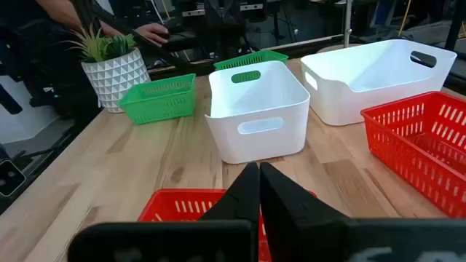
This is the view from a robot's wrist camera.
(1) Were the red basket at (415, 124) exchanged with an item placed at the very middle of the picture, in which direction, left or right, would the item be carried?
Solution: Right.
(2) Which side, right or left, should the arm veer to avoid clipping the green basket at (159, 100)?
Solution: Right.
